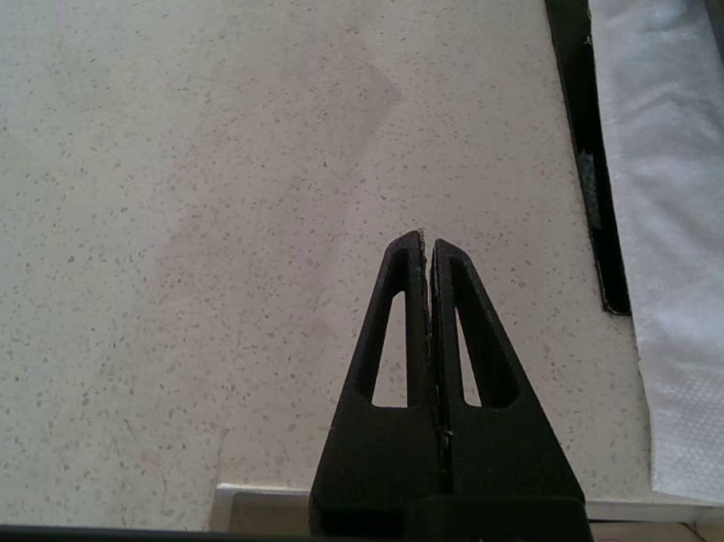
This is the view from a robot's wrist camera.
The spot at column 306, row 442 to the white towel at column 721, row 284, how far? Roughly 10.2 inches.
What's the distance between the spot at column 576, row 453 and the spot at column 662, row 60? Around 11.9 inches, point to point.
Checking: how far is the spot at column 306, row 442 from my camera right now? 10.5 inches, roughly.
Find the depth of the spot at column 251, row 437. The spot at column 251, row 437 sits about 10.6 inches away.
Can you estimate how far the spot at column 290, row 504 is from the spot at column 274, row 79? Estimated: 12.0 inches.
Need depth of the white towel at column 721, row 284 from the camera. Roughly 11.9 inches.
